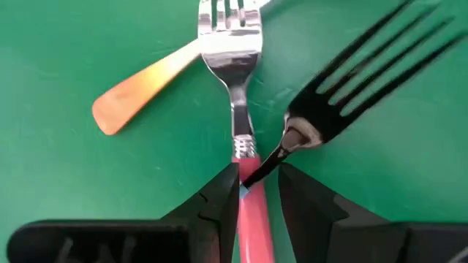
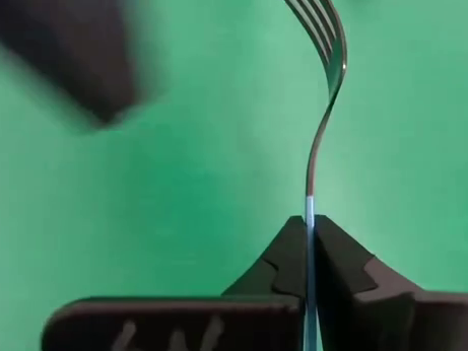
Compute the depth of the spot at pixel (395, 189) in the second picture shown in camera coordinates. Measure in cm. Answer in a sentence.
It's about 20.2 cm away.
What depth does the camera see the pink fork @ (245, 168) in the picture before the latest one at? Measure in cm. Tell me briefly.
Estimated at 11.3 cm.
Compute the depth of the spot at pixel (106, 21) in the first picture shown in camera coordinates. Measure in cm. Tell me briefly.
Maybe 13.0 cm.
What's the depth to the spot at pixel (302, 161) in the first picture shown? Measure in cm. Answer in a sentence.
I'd say 12.3 cm.
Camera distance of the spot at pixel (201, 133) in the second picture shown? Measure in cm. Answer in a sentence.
It's 22.2 cm away.
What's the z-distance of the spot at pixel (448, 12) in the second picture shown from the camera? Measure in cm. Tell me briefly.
Maybe 24.2 cm.
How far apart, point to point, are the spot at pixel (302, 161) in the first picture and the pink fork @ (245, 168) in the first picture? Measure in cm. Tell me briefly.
Around 3.2 cm.
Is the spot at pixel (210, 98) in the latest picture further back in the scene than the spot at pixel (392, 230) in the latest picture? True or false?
true
